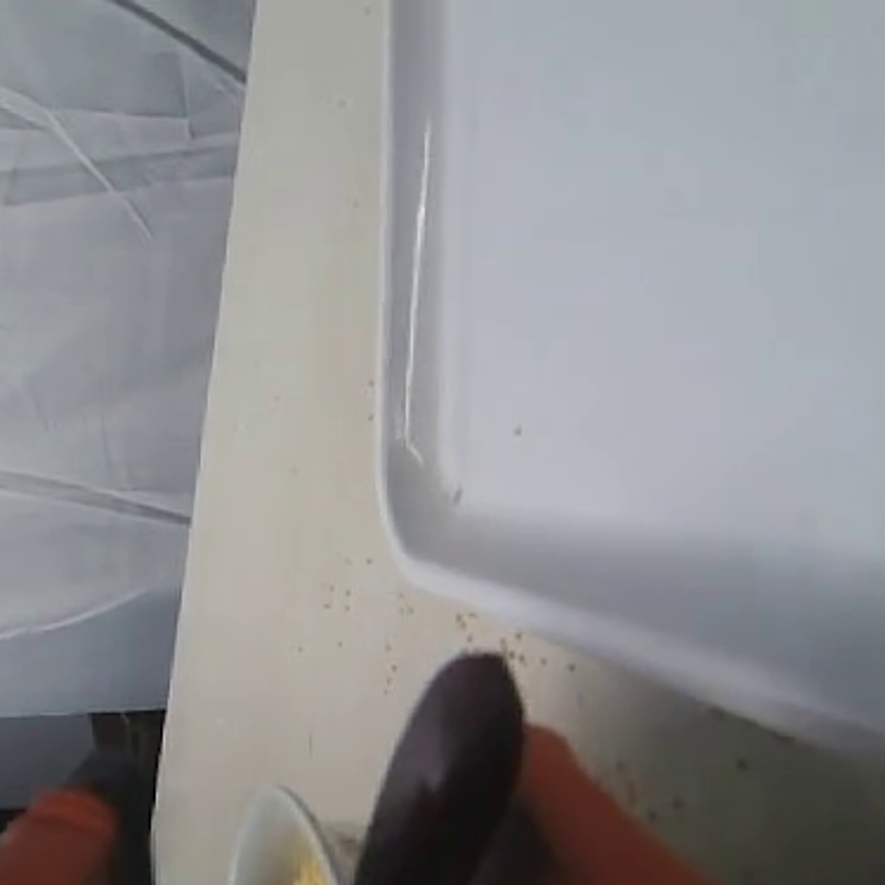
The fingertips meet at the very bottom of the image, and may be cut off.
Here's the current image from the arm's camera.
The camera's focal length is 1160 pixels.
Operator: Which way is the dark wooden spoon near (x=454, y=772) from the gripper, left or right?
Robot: Right!
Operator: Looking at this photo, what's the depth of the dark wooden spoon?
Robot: Roughly 9.1 cm from the viewpoint.
